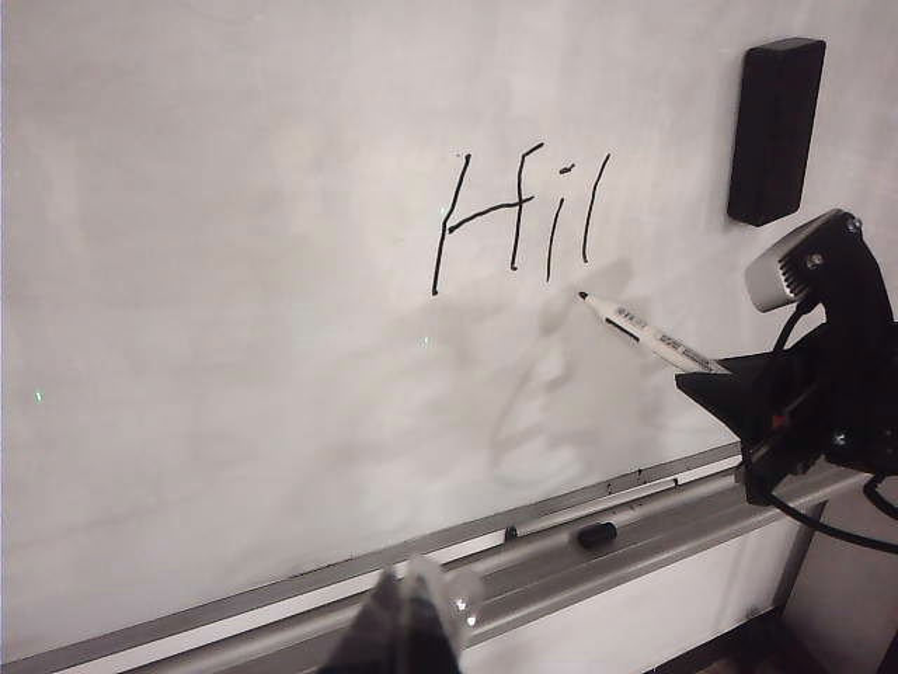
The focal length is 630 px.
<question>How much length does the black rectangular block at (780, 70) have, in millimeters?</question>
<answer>127 millimeters</answer>
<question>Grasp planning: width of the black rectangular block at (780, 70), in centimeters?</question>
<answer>6 centimeters</answer>
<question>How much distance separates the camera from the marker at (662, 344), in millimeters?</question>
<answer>434 millimeters</answer>
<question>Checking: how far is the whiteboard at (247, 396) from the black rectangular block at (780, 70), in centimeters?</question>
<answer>40 centimeters</answer>
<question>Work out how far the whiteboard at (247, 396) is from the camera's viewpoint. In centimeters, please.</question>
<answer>37 centimeters</answer>
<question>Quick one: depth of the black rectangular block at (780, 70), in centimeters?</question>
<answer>42 centimeters</answer>
